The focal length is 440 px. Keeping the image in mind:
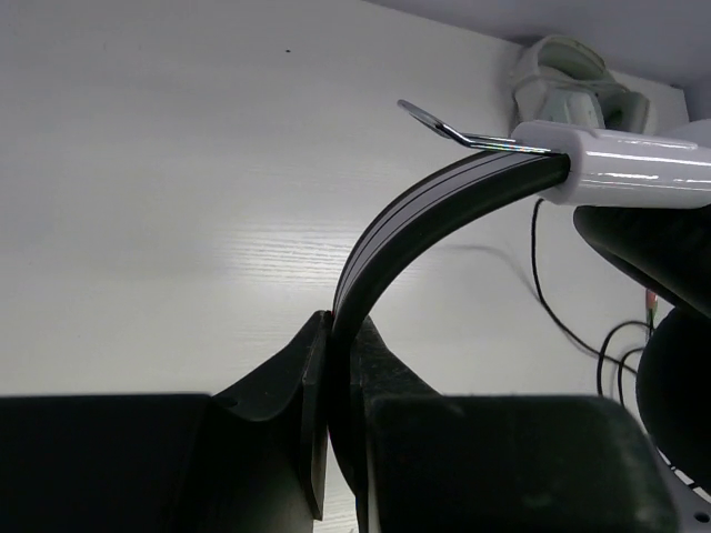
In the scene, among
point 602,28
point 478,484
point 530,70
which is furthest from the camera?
point 602,28

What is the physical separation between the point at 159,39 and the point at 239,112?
4.02 inches

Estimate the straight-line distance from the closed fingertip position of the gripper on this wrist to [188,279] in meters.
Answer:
0.288

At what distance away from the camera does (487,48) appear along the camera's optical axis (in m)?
0.601

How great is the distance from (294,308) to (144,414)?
1.310 feet

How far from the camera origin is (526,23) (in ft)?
1.958

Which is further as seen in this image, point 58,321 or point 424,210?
point 58,321

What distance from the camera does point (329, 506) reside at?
408mm

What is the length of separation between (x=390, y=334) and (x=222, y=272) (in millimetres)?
184

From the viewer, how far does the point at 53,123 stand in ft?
1.233

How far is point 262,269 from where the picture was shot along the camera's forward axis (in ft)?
1.390

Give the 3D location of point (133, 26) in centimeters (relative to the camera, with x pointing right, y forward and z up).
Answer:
(-21.9, 41.8, 24.0)

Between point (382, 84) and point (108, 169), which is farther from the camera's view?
point (382, 84)

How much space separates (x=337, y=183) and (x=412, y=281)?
13.6 cm

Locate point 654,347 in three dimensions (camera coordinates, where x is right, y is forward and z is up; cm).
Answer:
(12.0, 17.4, -3.0)

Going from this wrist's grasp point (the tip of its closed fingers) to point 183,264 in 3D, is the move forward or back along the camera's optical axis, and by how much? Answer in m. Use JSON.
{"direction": "forward", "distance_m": 0.247}

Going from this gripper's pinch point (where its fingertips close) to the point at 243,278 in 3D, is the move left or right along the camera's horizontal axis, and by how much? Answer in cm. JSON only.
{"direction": "left", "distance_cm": 10.4}

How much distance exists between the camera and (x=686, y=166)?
0.099 metres

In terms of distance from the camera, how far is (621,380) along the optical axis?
58.5 centimetres

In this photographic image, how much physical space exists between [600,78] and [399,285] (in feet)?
1.495

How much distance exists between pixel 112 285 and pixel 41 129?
14.9 cm

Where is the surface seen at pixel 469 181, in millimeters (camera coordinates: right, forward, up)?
(26, 102, 21)

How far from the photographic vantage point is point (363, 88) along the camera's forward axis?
0.508m

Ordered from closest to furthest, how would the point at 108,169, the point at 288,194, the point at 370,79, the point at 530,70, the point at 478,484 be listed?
the point at 478,484 < the point at 108,169 < the point at 288,194 < the point at 370,79 < the point at 530,70

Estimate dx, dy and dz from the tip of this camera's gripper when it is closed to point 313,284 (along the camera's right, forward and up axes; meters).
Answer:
(-0.040, 0.292, 0.004)

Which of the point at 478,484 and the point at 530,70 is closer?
the point at 478,484

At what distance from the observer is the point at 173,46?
43.0 centimetres
